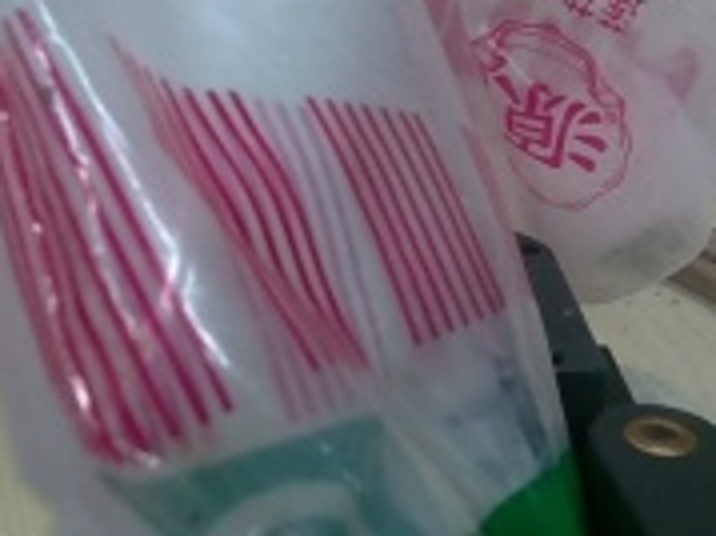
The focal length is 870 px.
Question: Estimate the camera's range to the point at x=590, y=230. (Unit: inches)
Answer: The depth is 4.9 in.

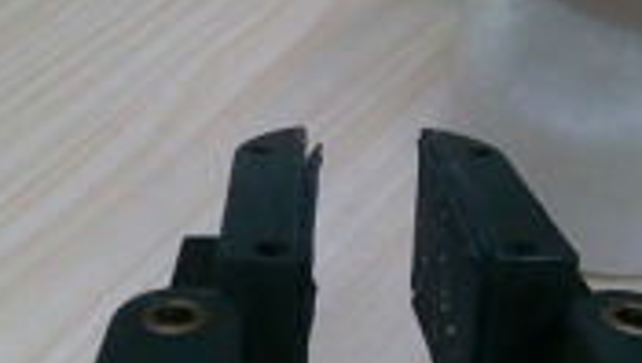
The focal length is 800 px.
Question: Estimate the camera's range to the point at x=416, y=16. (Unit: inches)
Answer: The depth is 9.8 in.

